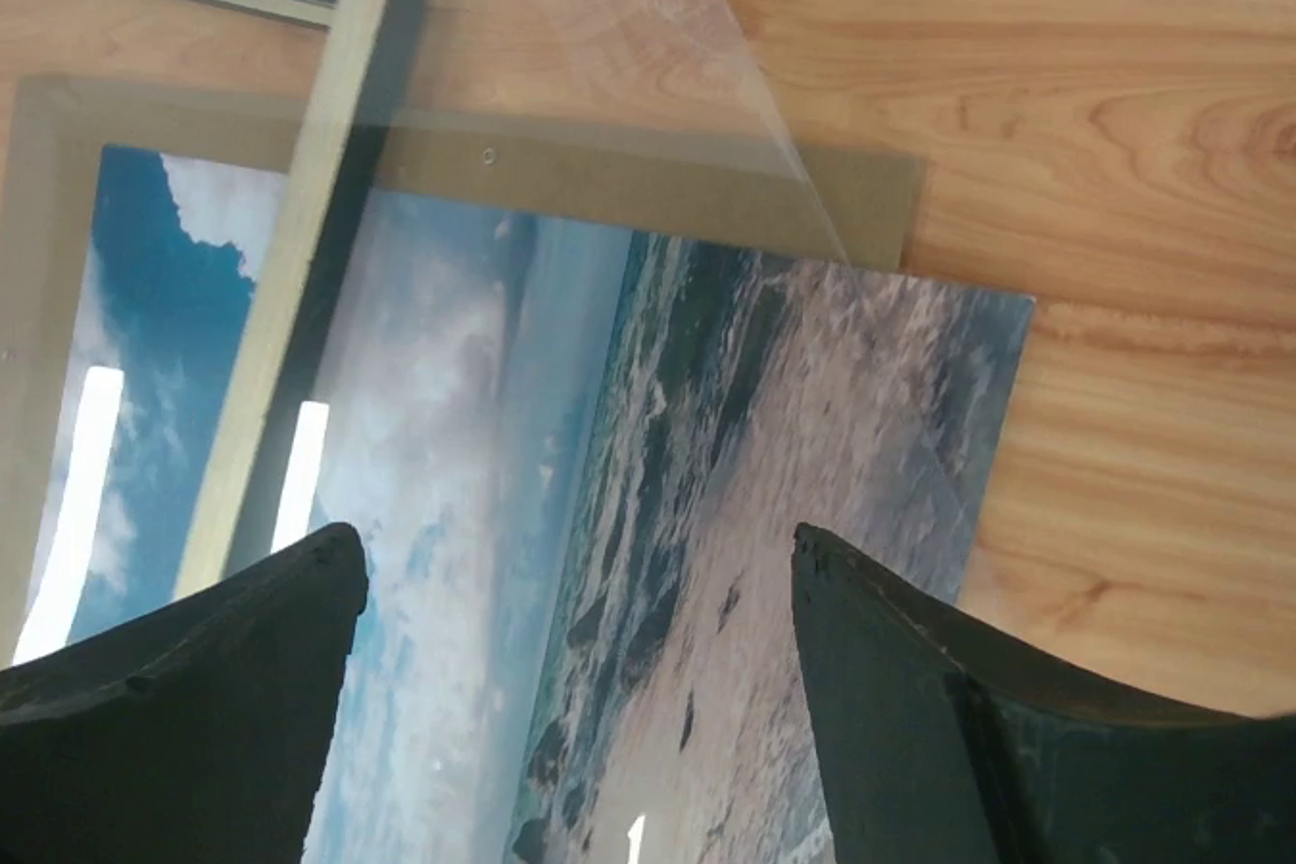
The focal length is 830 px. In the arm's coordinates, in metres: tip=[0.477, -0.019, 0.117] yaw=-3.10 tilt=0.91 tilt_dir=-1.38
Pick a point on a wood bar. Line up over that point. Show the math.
Wood bar: pixel (304, 246)
Spot straight below the gripper: (645, 518)
Offset right in the image ~ -0.110 m
Offset up in the image ~ 0.087 m
Image right, in the arm's axes = (cos(yaw), sin(yaw)) = (cos(-3.10), sin(-3.10)) = (-0.999, -0.042)
Image up, in the arm's axes = (-sin(yaw), cos(yaw)) = (0.042, -0.999)
Move = offset right * image right + offset up * image up = -0.110 * (-0.999, -0.042) + 0.087 * (0.042, -0.999) = (0.114, -0.082) m
Target = tip + move = (0.477, -0.019) + (0.114, -0.082) = (0.591, -0.101) m
Distance to move = sqrt(0.114**2 + (-0.082)**2) = 0.140 m
Lined up before moving (within 0.02 m)? 0.140 >= 0.02, so no
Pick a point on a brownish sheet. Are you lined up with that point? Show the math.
Brownish sheet: pixel (659, 168)
Spot straight below the gripper: (645, 518)
Offset right in the image ~ 0.005 m
Offset up in the image ~ 0.102 m
Image right, in the arm's axes = (cos(yaw), sin(yaw)) = (cos(-3.10), sin(-3.10)) = (-0.999, -0.042)
Image up, in the arm's axes = (-sin(yaw), cos(yaw)) = (0.042, -0.999)
Move = offset right * image right + offset up * image up = 0.005 * (-0.999, -0.042) + 0.102 * (0.042, -0.999) = (-0.001, -0.102) m
Target = tip + move = (0.477, -0.019) + (-0.001, -0.102) = (0.476, -0.121) m
Distance to move = sqrt((-0.001)**2 + (-0.102)**2) = 0.102 m
Lined up (within 0.02 m)? 0.102 >= 0.02, so no
